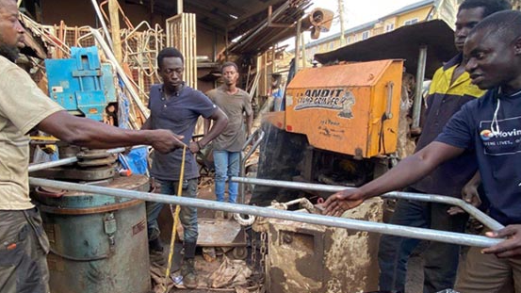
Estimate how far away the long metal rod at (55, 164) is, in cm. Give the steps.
Edges: (27, 169), (77, 159)
Physical span ≈ 38.7 cm
Span in pixels = sqrt((77 - 27)^2 + (169 - 159)^2) = 51 px
Focal length ≈ 340 px
Distance from the camera = focal length * physical span / span in pixels = 340 * 38.7 / 51 = 258.0 cm
